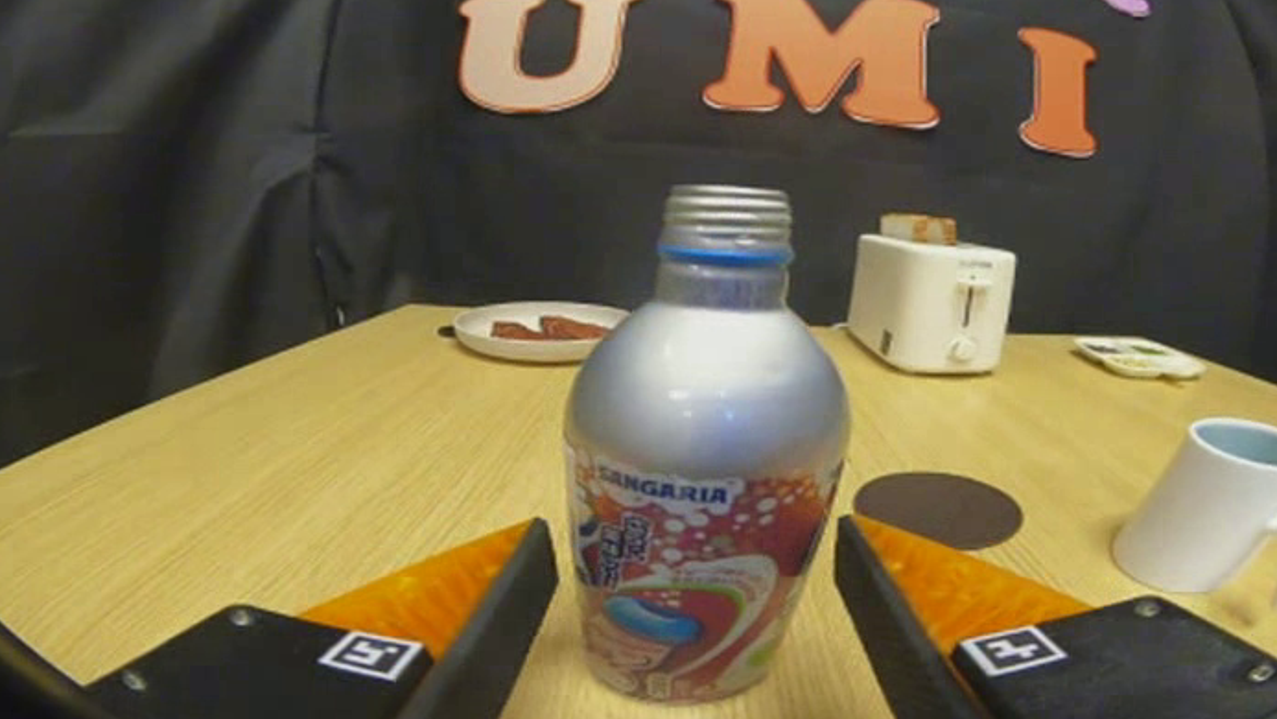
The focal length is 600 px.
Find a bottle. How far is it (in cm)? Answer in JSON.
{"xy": [706, 463], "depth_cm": 11.5}
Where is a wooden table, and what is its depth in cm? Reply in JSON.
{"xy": [312, 463], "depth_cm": 28.7}
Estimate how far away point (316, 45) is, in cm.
74.2
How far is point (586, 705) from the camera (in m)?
0.142
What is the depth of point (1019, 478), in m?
0.303
